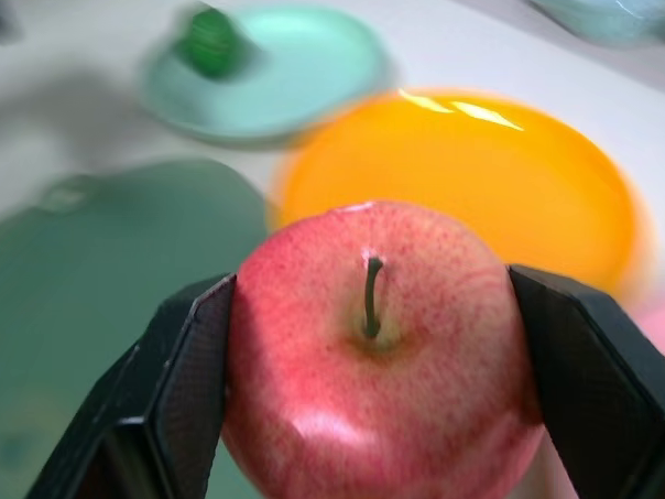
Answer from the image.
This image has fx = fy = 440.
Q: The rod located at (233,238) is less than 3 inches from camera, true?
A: I don't see any rod in this image.
